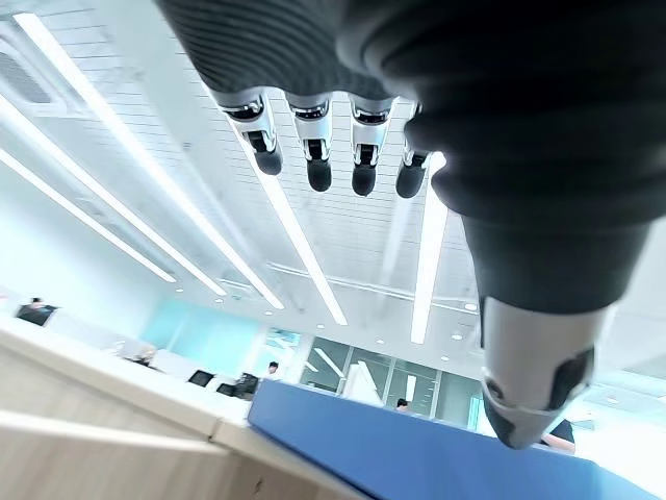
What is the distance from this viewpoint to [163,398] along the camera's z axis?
0.263m

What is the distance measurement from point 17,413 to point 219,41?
0.362 m

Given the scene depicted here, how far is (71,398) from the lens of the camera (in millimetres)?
273

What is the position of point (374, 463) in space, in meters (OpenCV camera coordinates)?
(0.020, 0.120, 0.201)

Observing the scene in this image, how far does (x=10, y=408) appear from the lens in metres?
0.273

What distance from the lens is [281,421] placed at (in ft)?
0.815

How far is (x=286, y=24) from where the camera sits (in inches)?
2.45

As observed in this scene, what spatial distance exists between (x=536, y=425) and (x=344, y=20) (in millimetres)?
100

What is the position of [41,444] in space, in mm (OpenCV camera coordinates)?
(-122, 72, 131)

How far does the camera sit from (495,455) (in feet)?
0.574

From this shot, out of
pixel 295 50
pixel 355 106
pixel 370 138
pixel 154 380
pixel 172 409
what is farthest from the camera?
pixel 154 380

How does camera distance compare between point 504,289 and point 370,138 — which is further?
point 370,138

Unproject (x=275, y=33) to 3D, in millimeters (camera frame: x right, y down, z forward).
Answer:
(-13, -47, 66)

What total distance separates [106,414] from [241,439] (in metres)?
0.119

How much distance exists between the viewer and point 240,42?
0.070 metres

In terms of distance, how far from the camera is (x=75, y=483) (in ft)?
0.464

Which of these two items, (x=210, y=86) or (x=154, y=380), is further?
(x=154, y=380)

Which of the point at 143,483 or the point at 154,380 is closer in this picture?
the point at 143,483

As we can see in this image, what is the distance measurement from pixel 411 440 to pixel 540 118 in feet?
0.650

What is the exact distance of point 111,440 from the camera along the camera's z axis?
0.155 metres

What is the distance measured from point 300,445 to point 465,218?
0.737 feet

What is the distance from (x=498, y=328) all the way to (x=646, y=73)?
46 mm

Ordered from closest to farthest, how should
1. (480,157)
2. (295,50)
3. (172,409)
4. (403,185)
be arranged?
1. (480,157)
2. (295,50)
3. (403,185)
4. (172,409)
